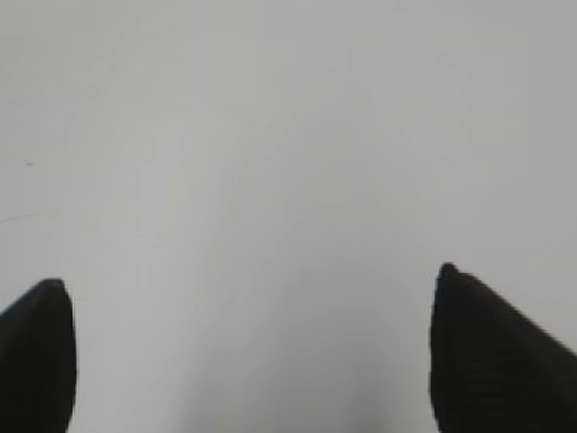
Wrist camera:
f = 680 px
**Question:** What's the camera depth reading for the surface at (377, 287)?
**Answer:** Roughly 14.9 in

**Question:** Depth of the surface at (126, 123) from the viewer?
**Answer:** Roughly 16.4 in

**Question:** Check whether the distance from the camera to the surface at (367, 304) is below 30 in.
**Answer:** Yes

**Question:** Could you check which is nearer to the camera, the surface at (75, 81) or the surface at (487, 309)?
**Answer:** The surface at (487, 309)

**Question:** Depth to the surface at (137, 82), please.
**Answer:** Roughly 17.1 in

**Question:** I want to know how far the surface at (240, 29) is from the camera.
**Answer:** Roughly 18.3 in

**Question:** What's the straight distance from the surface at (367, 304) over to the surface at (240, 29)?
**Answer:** Roughly 8.4 in

